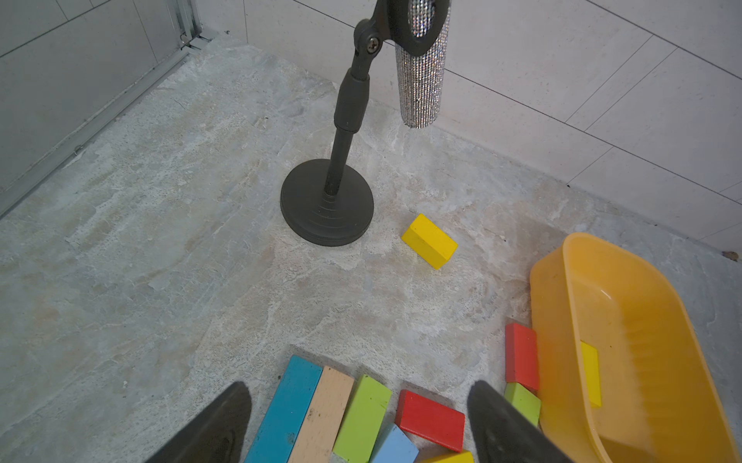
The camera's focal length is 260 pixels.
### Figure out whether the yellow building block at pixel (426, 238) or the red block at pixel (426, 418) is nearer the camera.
red block

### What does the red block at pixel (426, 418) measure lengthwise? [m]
0.062

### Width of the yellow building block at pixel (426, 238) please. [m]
0.036

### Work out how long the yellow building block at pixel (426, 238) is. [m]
0.055

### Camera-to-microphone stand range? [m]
0.287

